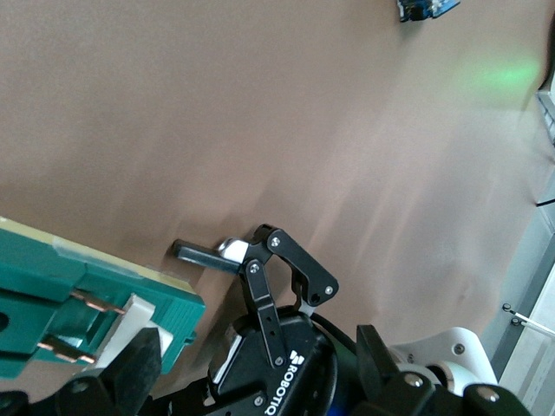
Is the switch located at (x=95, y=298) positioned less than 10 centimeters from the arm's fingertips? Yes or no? yes
